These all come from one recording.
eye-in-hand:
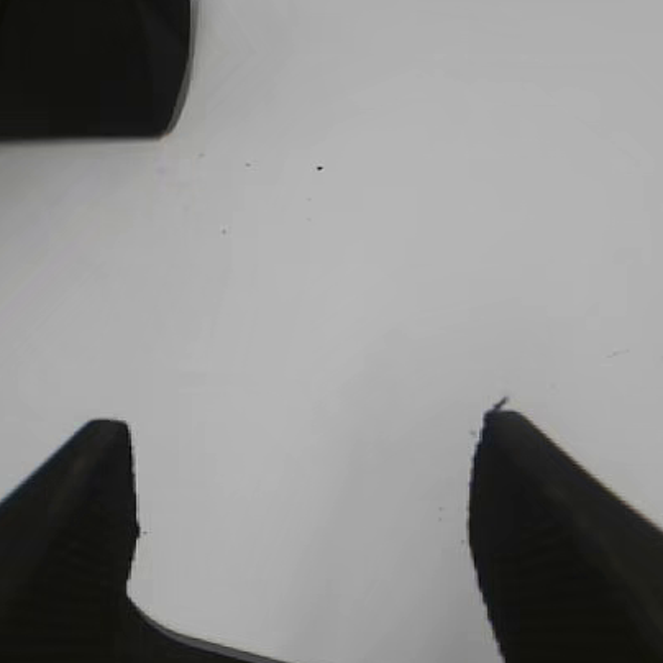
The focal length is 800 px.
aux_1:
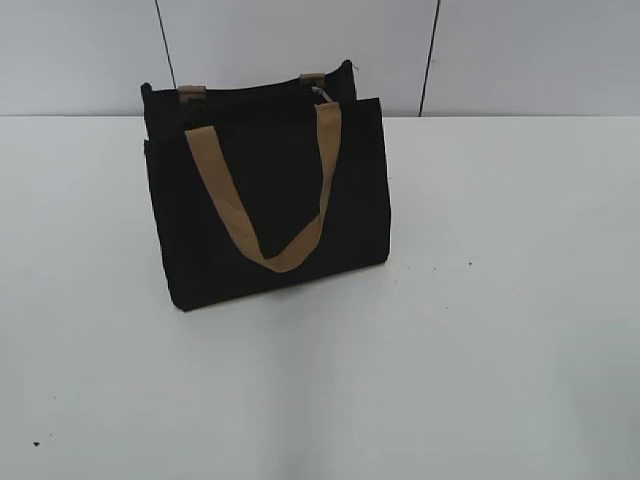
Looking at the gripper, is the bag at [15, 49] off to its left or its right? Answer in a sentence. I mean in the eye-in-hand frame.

In the photo, the bag at [15, 49] is found to the left of the gripper.

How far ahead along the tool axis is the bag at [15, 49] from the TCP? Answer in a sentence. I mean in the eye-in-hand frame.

The forward offset of the bag at [15, 49] from the gripper's fingertips along the tool axis is 14.6 in.

